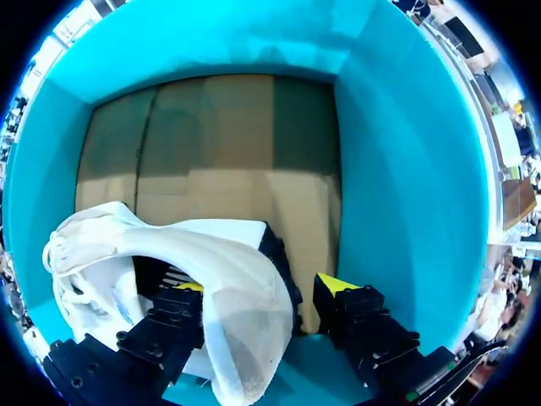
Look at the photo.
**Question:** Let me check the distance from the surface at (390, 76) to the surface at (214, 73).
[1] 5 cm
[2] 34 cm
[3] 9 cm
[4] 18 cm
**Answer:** [4]

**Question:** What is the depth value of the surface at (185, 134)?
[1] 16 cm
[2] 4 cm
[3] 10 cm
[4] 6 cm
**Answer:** [1]

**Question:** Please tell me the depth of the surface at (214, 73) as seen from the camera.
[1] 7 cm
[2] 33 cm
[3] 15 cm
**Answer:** [3]

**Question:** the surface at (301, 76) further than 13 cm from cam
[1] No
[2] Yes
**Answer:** [2]

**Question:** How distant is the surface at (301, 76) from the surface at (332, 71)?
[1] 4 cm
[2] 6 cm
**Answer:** [1]

